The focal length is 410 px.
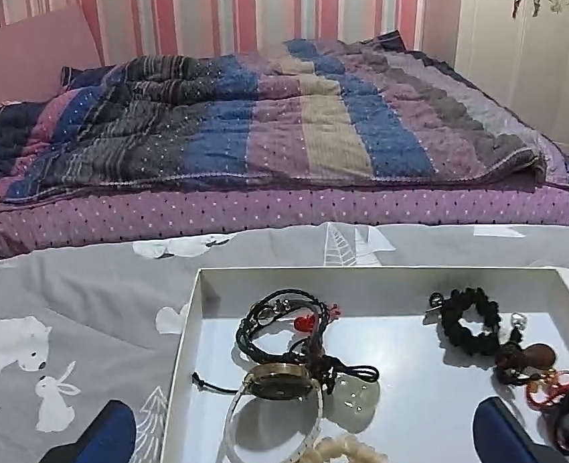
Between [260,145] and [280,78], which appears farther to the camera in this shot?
[280,78]

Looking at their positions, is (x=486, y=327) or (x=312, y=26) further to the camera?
(x=312, y=26)

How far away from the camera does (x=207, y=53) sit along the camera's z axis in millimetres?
2616

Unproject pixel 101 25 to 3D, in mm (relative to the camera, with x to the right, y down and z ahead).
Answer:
(-1257, -1463, 2416)

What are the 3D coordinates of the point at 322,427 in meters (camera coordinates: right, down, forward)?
(0.025, 0.130, 0.254)

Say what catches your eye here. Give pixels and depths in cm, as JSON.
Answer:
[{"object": "white watch", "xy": [272, 418], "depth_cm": 26.0}]

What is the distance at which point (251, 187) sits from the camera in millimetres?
1045

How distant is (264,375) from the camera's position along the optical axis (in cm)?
24.4

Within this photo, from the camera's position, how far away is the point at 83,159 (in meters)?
1.146

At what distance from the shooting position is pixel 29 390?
0.889 ft

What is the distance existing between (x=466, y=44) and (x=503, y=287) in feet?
7.192

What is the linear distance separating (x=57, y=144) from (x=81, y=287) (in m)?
1.172

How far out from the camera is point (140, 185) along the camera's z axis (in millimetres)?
1062

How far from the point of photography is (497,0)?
6.072 ft

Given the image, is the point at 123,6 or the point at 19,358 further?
the point at 123,6

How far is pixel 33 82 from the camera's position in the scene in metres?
1.741

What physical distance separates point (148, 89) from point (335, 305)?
1515mm

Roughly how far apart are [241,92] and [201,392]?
4.611 ft
